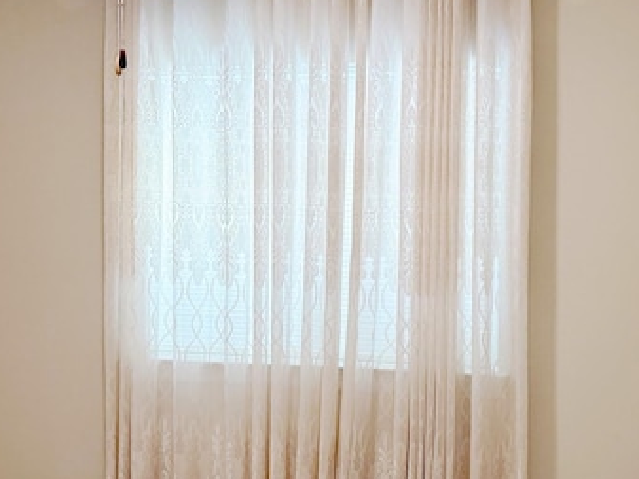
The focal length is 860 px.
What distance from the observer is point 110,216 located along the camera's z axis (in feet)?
11.5

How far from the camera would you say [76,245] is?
12.0 ft

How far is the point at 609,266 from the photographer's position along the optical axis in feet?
9.89

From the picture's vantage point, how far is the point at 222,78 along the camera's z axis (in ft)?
11.1

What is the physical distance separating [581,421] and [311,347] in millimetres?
1041

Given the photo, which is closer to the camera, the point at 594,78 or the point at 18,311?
the point at 594,78

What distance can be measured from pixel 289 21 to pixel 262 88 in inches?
10.5

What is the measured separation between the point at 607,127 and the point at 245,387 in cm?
168

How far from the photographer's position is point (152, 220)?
11.3 feet

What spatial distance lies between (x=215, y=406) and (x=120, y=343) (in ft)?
1.50

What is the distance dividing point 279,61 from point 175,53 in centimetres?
44

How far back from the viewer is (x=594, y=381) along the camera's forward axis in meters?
3.04

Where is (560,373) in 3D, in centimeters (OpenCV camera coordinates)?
(89, 50, 308)

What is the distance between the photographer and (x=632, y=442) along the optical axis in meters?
3.01

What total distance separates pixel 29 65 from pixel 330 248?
154 centimetres

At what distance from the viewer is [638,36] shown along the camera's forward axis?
2979 millimetres

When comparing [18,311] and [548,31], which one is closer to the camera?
[548,31]

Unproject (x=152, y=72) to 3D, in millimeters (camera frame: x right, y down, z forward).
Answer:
(-648, -652, 3453)

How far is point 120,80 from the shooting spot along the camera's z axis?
11.4 ft

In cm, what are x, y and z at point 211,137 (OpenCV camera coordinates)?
(-42, -40, 339)
